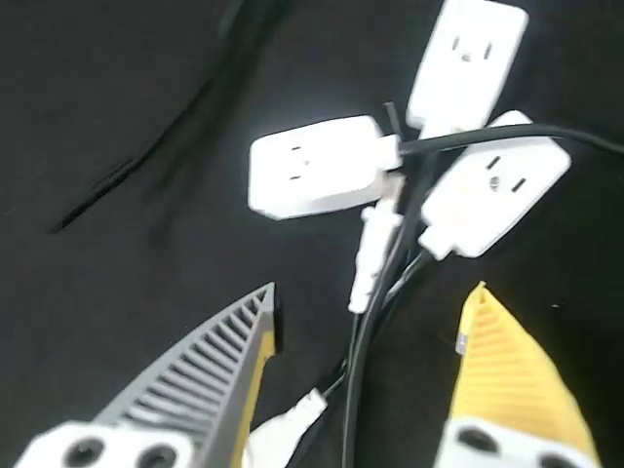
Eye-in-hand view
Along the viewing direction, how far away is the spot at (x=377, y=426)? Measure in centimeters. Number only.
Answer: 18
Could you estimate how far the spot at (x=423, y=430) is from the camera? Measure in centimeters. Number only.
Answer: 17
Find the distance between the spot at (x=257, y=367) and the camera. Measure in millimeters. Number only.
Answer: 104
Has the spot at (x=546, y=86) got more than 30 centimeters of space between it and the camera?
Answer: No.
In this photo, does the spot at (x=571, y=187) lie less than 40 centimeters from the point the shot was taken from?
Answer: Yes.
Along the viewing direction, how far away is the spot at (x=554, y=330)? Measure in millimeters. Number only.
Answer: 168
